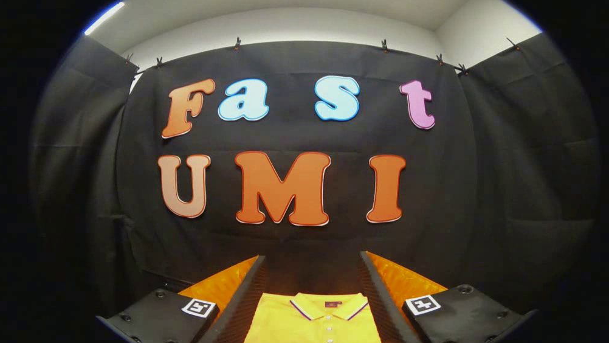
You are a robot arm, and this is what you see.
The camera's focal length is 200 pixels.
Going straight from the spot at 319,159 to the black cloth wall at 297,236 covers 38.3 cm.
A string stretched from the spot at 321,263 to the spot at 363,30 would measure 165.9 cm.
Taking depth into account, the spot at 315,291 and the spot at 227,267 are 44.3 cm apart.
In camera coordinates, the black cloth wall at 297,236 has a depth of 78.5 cm.
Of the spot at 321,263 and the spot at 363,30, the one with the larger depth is the spot at 363,30.
